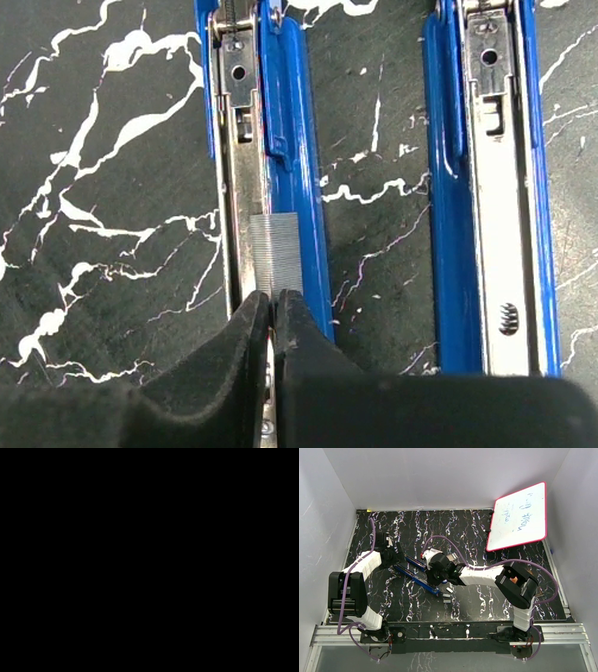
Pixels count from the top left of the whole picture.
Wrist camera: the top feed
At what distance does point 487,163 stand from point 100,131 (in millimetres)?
140

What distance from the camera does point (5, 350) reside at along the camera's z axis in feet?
0.70

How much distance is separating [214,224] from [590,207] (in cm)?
12.4

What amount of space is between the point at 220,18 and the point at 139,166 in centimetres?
6.5

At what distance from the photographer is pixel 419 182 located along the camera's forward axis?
0.17 metres

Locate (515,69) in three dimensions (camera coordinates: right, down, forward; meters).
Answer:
(0.058, -0.041, 0.138)

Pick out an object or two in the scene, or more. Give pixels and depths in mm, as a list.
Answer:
- staples (273, 253): 152 mm
- blue stapler (288, 129): 161 mm
- tabletop (32, 93): 204 mm

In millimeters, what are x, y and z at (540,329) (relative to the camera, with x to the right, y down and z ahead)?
(64, 28, 136)

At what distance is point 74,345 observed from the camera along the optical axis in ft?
0.67

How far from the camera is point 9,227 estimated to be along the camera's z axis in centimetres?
20.9

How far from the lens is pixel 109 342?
0.20 metres

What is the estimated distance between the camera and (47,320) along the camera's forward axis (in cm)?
20.7

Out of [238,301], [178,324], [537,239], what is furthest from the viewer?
[178,324]

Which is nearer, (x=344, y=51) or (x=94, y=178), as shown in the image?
(x=344, y=51)

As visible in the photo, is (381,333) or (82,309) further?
(82,309)

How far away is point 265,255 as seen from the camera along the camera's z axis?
15.2 cm

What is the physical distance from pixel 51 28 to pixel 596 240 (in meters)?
0.21

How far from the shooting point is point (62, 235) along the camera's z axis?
0.668 ft
